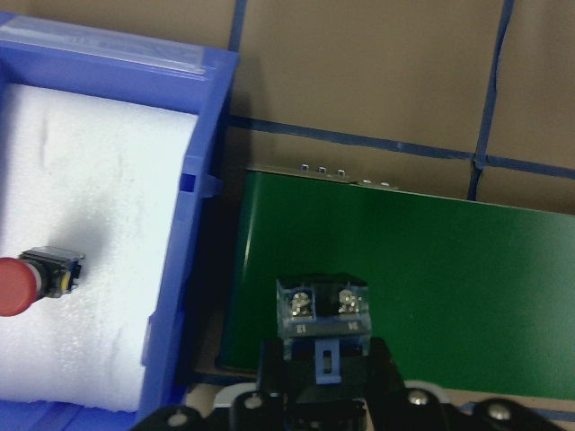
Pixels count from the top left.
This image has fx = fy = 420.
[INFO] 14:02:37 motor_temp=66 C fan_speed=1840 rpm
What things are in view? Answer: Blue bin, green panel, blue tape, gripper
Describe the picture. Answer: A gripper holds a small dark part with two screws over a green panel, beside a blue bin lined with white material on a brown surface marked with tape.
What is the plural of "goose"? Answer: Geese
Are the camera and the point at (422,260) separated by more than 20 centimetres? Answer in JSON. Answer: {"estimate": true}
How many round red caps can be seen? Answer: There is one round red cap.
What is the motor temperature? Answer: The motor temperature is 66 C.
